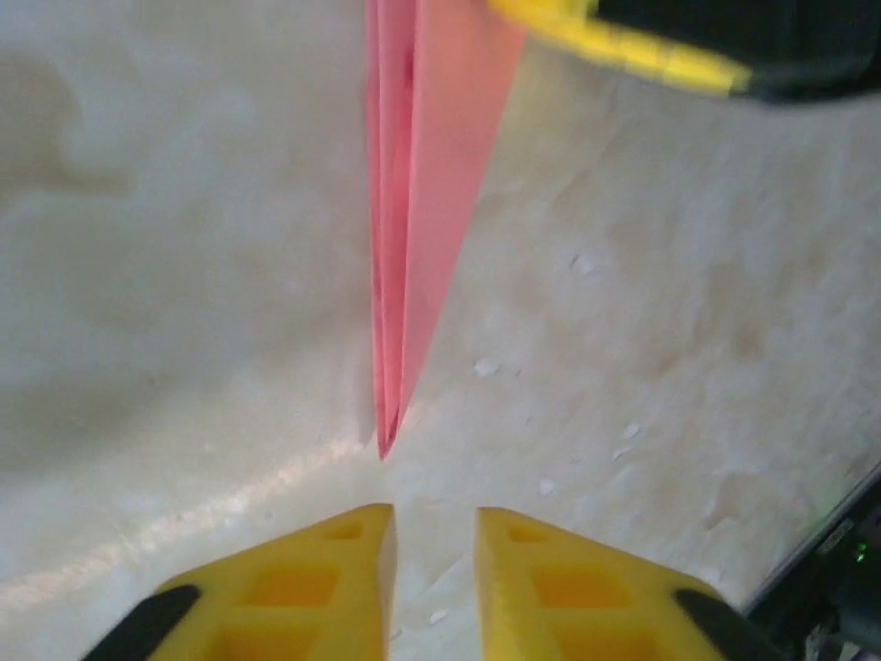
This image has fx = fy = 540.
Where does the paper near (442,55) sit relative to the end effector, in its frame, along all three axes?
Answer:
Right 0.001 m, up 0.076 m, forward 0.087 m.
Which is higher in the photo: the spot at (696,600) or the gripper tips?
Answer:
The gripper tips.
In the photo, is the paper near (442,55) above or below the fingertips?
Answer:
Above.
